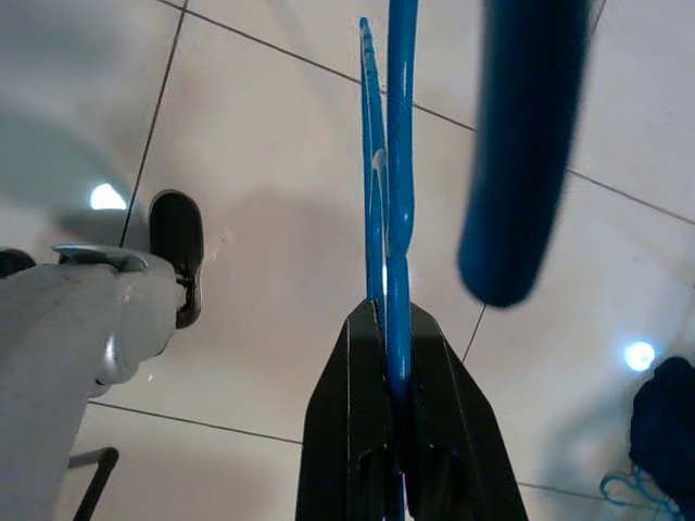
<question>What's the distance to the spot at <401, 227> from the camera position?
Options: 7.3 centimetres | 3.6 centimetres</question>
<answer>7.3 centimetres</answer>
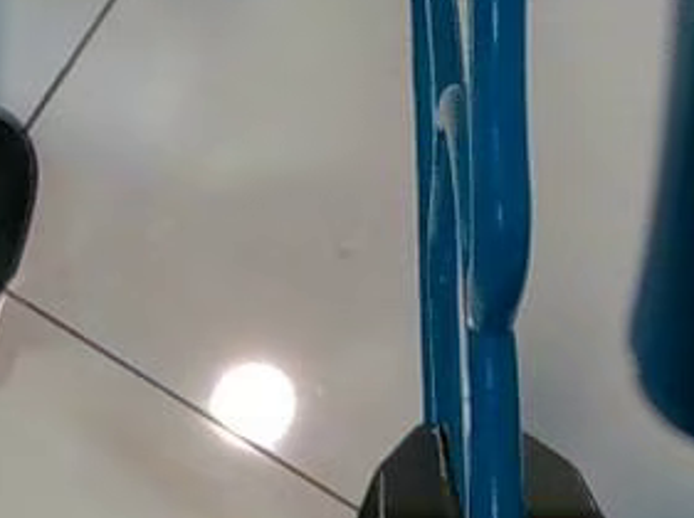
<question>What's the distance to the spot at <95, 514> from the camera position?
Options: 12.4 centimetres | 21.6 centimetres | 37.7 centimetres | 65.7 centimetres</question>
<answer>65.7 centimetres</answer>
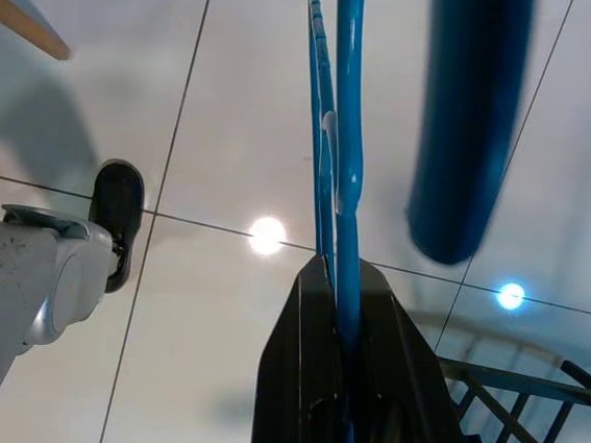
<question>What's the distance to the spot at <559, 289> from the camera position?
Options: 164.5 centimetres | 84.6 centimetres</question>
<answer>84.6 centimetres</answer>
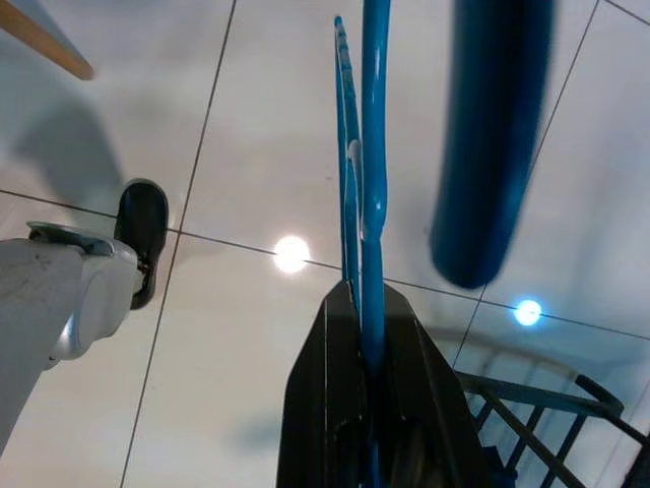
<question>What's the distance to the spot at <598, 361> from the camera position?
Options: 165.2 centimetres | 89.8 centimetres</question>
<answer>89.8 centimetres</answer>
